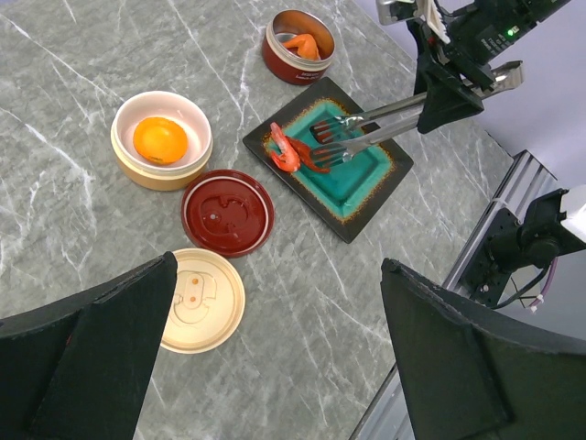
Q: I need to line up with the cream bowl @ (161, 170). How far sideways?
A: 14.4 centimeters to the left, approximately.
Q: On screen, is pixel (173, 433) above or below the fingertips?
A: In the photo, pixel (173, 433) is below the fingertips.
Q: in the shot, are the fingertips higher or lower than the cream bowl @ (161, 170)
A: In the shot, the fingertips appear lower than the cream bowl @ (161, 170).
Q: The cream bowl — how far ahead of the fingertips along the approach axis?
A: That'd be 22.0 centimeters.
